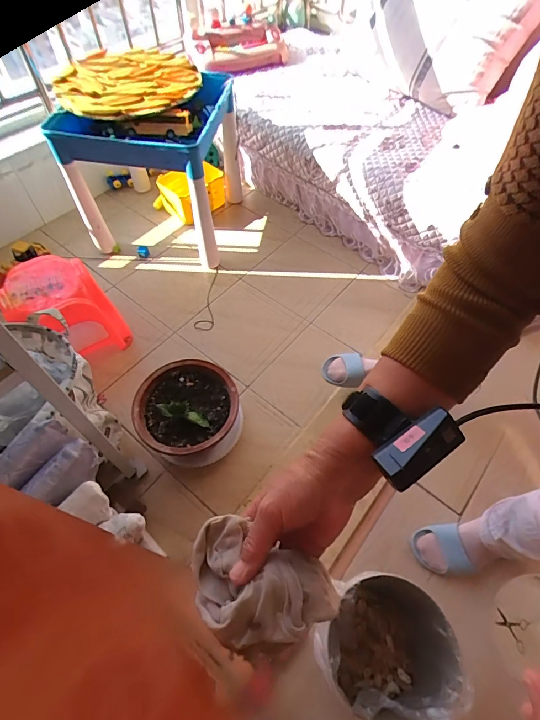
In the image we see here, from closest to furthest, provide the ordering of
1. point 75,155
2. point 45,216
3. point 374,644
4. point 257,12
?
point 374,644 < point 75,155 < point 45,216 < point 257,12

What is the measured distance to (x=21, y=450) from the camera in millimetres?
538

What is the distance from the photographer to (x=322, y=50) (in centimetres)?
162.0

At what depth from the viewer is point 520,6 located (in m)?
1.10

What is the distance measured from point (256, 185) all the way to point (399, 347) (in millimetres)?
1421

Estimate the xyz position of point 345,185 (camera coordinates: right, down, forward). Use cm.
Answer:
(24.8, -57.5, 122.3)

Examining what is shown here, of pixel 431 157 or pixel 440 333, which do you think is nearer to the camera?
pixel 440 333

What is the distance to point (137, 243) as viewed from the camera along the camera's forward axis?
138.2 cm

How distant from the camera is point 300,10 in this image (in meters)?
1.70

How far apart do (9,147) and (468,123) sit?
1490 millimetres

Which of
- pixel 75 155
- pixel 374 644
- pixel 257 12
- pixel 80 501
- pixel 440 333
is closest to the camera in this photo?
pixel 440 333

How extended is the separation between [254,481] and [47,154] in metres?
1.24

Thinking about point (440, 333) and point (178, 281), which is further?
point (178, 281)

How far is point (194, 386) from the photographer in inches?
35.95

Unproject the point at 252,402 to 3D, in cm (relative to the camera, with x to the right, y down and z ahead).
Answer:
(-4.8, 11.8, 102.9)

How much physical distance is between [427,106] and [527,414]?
1131 millimetres

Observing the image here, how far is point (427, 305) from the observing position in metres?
0.32

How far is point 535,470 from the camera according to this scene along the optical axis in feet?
3.05

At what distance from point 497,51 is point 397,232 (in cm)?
64.7

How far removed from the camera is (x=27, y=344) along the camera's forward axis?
0.72 metres

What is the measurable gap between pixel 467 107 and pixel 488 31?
0.20m

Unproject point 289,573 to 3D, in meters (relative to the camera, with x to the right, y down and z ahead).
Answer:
(0.015, 0.172, 0.300)
